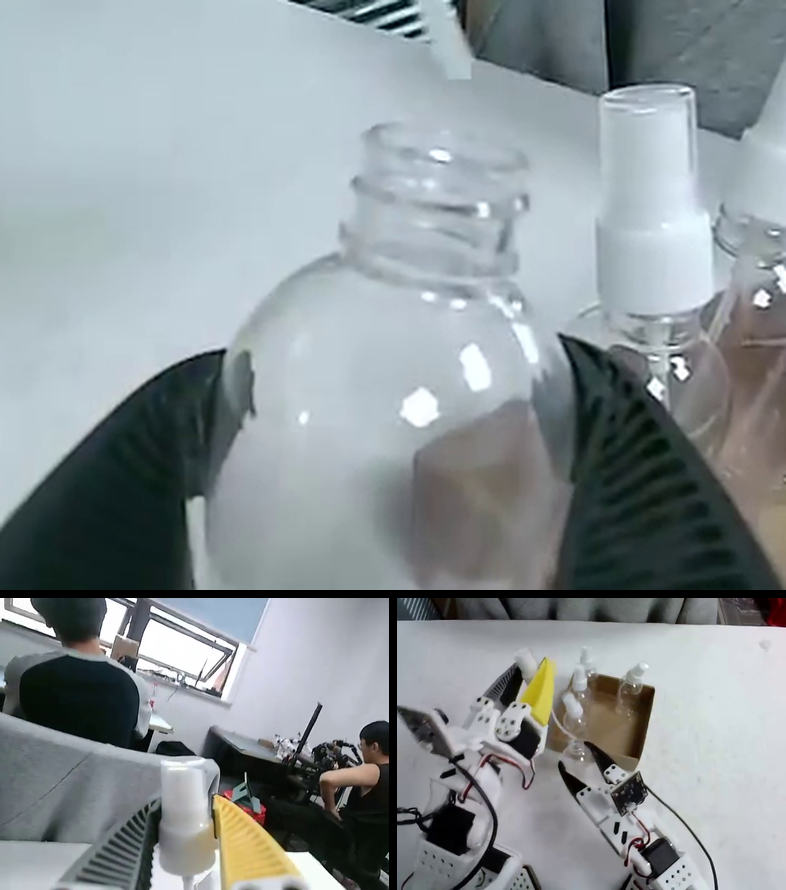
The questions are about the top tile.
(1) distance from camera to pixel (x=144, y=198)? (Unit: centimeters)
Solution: 41.8 cm
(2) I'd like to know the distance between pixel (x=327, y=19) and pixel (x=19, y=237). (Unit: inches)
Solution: 11.3 in
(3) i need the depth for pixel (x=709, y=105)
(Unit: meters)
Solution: 0.472 m
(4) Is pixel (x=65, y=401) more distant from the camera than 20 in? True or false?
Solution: False
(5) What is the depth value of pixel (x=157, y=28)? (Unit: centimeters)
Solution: 58.2 cm
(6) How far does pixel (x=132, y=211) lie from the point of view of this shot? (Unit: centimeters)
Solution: 41.0 cm
